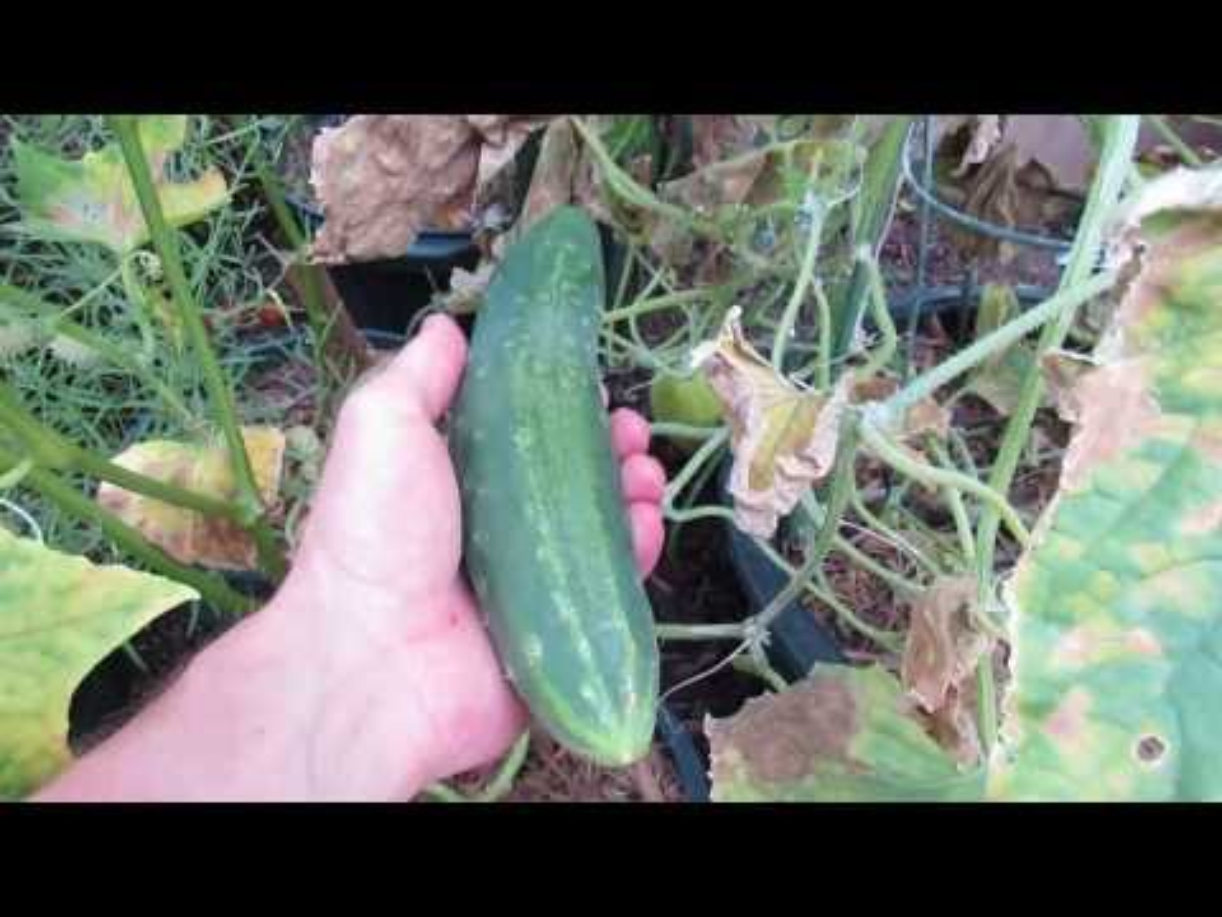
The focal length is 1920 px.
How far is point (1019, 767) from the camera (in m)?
0.531
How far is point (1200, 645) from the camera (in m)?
0.544
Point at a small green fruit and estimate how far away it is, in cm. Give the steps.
Location: (686, 403)
Edges: (650, 390), (721, 419)
Apparent span = √((721 - 650)² + (419 - 390)²) = 77 px
True span ≈ 4.1 cm
Distance from the camera = focal length × true span / apparent span = 1920 × 4.1 / 77 = 102.2 cm
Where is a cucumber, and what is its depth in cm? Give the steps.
Location: (553, 503)
Edges: (523, 238), (589, 757)
Apparent span = √((589 - 523)² + (757 - 238)²) = 523 px
True span ≈ 21.6 cm
Distance from the camera = focal length × true span / apparent span = 1920 × 21.6 / 523 = 79.3 cm
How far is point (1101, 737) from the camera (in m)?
0.533
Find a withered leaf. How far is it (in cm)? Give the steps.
Location: (406, 179)
Edges: (324, 215), (543, 120)
Apparent span = √((543 - 324)² + (215 - 120)²) = 239 px
True span ≈ 11.2 cm
Distance from the camera = focal length × true span / apparent span = 1920 × 11.2 / 239 = 90.0 cm
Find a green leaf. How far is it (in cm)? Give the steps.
Location: (833, 745)
Edges: (709, 737), (981, 773)
Apparent span = √((981 - 709)² + (773 - 737)²) = 274 px
True span ≈ 10.8 cm
Distance from the camera = focal length × true span / apparent span = 1920 × 10.8 / 274 = 75.7 cm
